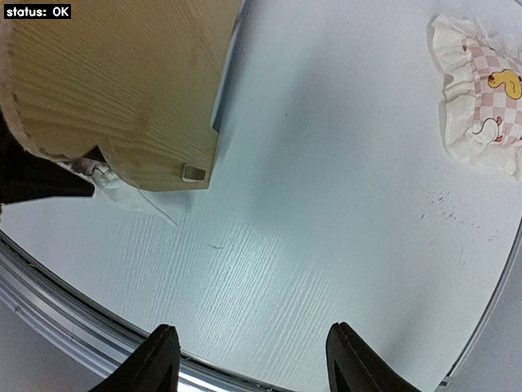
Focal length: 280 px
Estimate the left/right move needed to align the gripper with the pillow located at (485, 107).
right by 26.1 centimeters

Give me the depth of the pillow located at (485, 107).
around 22.9 centimeters

